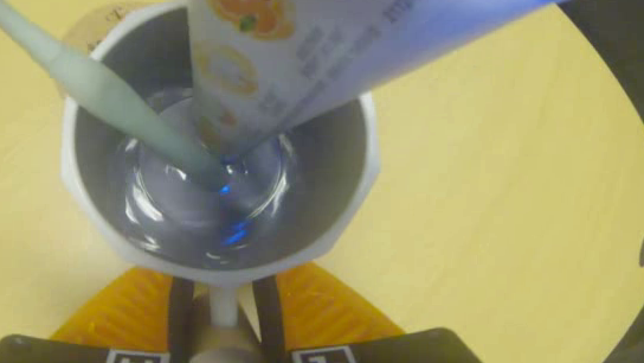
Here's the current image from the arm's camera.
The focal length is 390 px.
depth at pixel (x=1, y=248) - 16.2 cm.
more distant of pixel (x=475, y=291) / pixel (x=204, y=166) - Pixel (x=475, y=291).
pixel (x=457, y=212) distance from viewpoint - 25.8 cm.
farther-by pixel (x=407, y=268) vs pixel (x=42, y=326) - 7.4 cm.
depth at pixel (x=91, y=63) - 6.5 cm.
